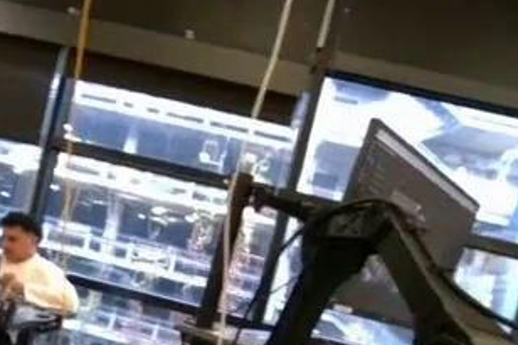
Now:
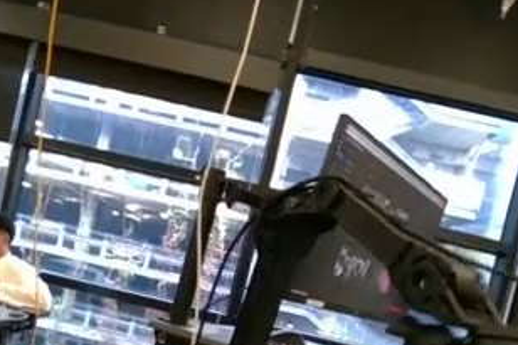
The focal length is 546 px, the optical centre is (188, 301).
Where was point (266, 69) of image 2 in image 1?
[295, 73]
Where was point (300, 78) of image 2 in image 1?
[328, 81]
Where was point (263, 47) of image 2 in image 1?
[292, 51]
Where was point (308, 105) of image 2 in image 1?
[336, 108]
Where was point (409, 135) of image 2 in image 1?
[440, 139]
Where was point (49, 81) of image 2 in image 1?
[78, 85]
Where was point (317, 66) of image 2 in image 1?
[345, 69]
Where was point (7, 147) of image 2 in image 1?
[37, 150]
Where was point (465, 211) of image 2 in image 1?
[497, 216]
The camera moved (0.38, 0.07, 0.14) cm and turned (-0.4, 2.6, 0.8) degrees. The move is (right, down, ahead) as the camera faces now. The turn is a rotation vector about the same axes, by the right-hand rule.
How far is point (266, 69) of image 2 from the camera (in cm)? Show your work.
In image 1: (295, 73)
Lens distortion: small
Without the rotation = (295, 73) rotated by (0.4, -2.6, -0.8) degrees = (267, 69)
Parallax in x = 267 - 266 = 1 px, too small to triangulate
Estimated depth: about 299.2 cm
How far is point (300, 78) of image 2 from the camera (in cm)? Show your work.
In image 1: (328, 81)
Lens distortion: small
Without the rotation = (328, 81) rotated by (0.4, -2.6, -0.8) degrees = (299, 77)
Parallax in x = 299 - 300 = -1 px, too small to triangulate
Estimated depth: about 305.0 cm
